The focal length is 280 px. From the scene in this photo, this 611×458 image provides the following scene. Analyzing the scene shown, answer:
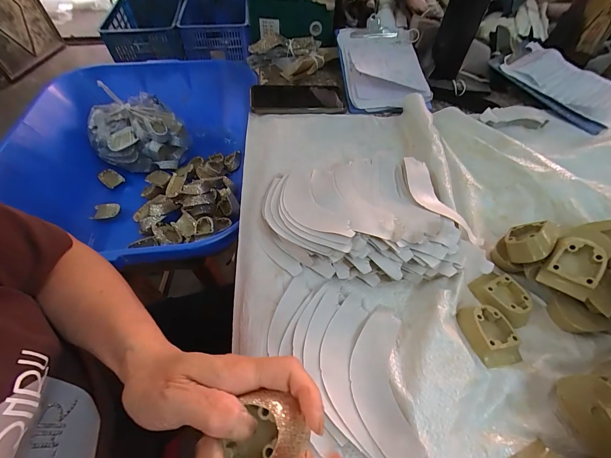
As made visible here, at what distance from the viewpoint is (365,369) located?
0.246m

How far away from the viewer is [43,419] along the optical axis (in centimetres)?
21.0

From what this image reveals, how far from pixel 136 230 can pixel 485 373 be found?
25.76 inches

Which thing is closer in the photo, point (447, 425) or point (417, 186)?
point (447, 425)

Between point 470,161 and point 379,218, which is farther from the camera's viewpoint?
point 470,161

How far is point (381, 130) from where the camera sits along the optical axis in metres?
0.466

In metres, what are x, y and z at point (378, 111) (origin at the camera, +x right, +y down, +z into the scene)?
(0.128, -0.206, 0.495)

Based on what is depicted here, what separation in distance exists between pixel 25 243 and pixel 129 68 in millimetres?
719

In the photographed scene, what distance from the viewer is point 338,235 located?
0.279 m

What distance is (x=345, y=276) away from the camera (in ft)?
0.955

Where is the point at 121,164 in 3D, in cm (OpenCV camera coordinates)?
(-45.5, -15.9, 69.8)

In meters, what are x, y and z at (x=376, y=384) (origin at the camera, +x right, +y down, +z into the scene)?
(0.060, 0.132, 0.239)

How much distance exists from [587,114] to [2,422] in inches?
32.06

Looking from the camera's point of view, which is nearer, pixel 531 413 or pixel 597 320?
pixel 531 413

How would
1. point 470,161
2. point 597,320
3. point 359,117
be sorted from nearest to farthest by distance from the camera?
point 597,320, point 470,161, point 359,117

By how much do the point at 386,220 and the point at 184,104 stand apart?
749 millimetres

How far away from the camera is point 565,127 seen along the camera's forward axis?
19.14 inches

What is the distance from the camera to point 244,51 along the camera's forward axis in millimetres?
1555

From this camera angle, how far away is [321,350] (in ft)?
0.833

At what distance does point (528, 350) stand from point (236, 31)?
6.101 ft

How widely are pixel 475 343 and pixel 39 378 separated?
1.123 ft

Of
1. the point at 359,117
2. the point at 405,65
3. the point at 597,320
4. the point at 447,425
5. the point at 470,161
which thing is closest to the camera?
the point at 447,425

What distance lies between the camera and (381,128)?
46.9cm
